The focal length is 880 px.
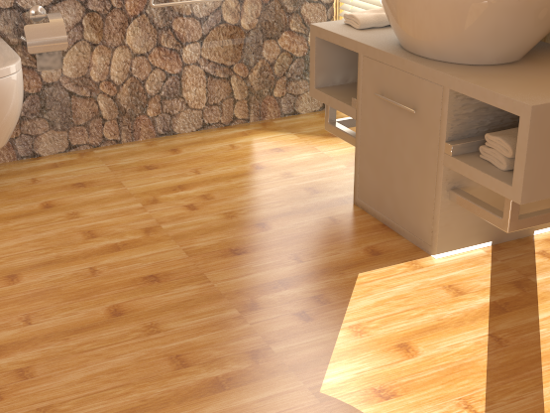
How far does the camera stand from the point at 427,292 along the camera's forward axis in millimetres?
2516

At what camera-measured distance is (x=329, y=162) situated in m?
3.48

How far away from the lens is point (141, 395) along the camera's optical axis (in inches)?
80.9

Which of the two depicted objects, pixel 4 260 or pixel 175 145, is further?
pixel 175 145

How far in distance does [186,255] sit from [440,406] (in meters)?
1.01

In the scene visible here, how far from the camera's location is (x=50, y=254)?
274 cm

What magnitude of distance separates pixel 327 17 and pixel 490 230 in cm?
152

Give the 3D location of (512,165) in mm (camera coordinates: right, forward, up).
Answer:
(642, 2424, 111)

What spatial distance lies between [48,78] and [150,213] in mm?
812

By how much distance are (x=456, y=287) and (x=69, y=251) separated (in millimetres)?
1190

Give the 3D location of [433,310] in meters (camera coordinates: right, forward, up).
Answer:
(0.43, 2.42, -0.28)

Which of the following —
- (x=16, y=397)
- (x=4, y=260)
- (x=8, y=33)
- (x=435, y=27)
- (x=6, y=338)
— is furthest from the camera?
(x=8, y=33)

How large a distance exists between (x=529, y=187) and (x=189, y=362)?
98cm

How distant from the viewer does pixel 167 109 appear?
371 centimetres

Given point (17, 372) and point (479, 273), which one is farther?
point (479, 273)

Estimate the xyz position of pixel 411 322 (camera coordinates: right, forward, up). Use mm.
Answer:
(363, 2367, -308)

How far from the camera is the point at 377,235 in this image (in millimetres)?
2859

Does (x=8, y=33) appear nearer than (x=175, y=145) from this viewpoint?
Yes

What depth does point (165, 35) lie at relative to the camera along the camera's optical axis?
359cm

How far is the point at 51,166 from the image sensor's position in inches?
136

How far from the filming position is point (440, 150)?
2584mm

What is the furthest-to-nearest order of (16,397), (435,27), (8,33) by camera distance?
(8,33) > (435,27) > (16,397)

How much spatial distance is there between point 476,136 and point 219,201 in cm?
96
